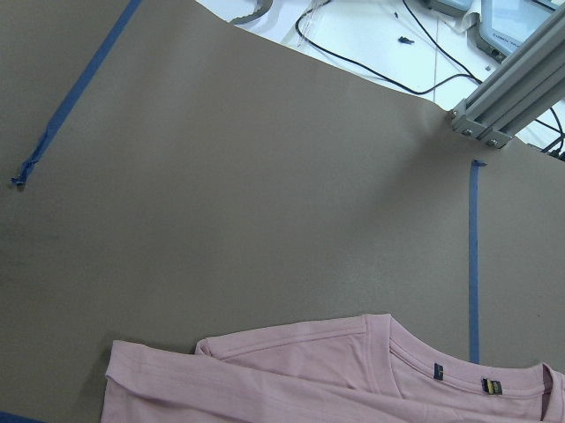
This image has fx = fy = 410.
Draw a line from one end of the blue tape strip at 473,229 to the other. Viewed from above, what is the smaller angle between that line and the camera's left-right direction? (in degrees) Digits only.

76

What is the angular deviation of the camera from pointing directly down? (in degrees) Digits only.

30

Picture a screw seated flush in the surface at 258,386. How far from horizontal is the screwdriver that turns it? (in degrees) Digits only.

89

